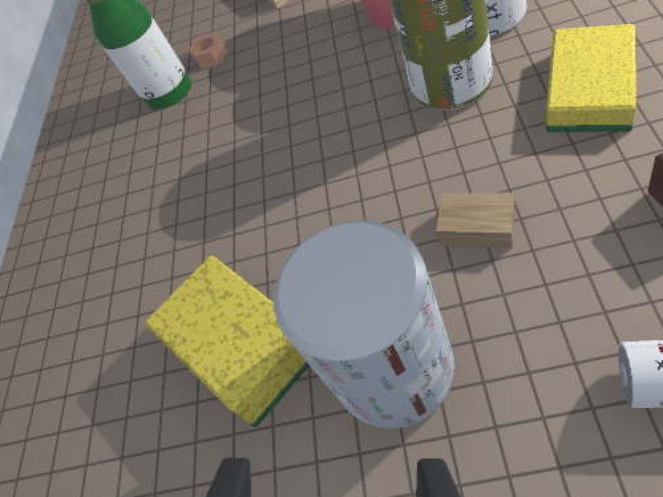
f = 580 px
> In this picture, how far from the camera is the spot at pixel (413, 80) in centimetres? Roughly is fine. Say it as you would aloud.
forty-five centimetres
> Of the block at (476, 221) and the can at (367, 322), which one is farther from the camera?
the block
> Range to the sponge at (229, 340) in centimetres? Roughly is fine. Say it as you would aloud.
thirty-six centimetres
